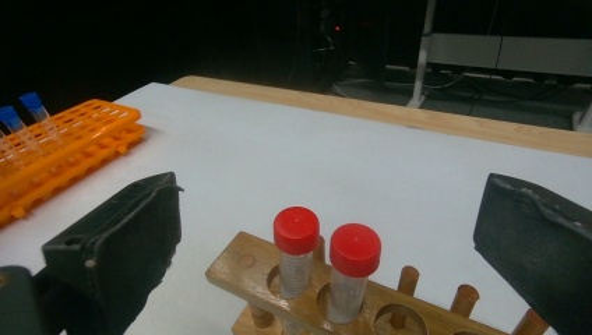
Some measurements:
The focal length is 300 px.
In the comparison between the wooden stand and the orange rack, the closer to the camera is the wooden stand.
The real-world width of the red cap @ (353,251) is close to two centimetres.
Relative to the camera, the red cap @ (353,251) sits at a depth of twelve centimetres.
